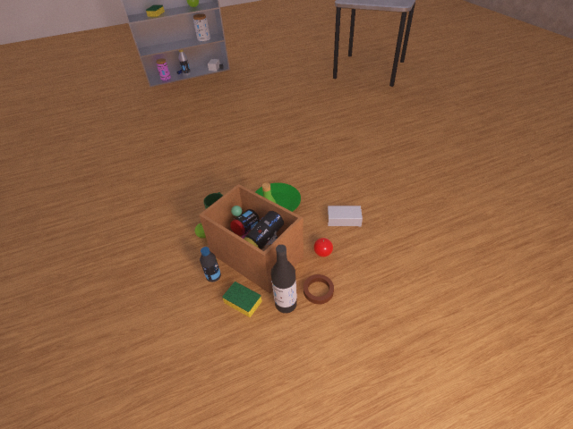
Is the box near (344, 215) set back farther from the camera than the jar near (265, 230)? Answer yes or no.
Answer:
yes
Please tell me the depth of the spot at (250, 290) as seen from the camera. Measure in feet.
Answer:
4.0 feet
Using depth, how far is the jar near (265, 230) from the box near (344, 215)? Measure in feet.
Answer:
1.3 feet
Depth to the bottle near (209, 264), please. Measure in feet.
Answer:
4.0 feet
Which of the spot at (325, 214) and the spot at (524, 327) is the camera farther from?
Answer:
the spot at (325, 214)
